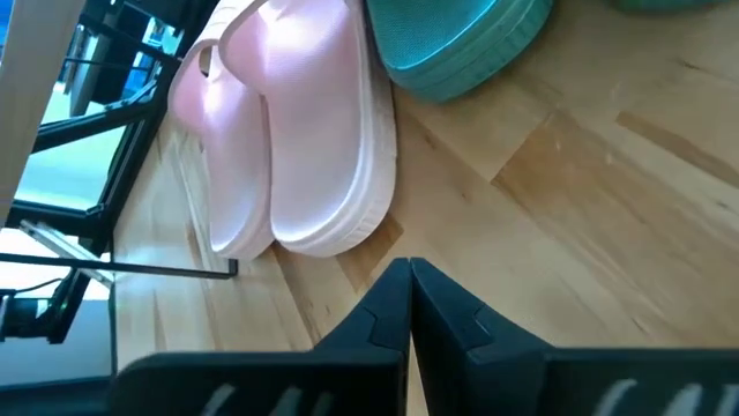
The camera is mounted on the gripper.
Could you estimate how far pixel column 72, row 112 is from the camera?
75.2 centimeters

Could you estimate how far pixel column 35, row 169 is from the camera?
57.6 centimeters

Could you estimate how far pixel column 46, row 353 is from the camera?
202.8 centimeters

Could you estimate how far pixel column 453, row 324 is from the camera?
6.7 centimeters

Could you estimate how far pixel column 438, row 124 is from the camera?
18.4 centimeters

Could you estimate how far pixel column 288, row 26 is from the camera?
26.2 centimeters

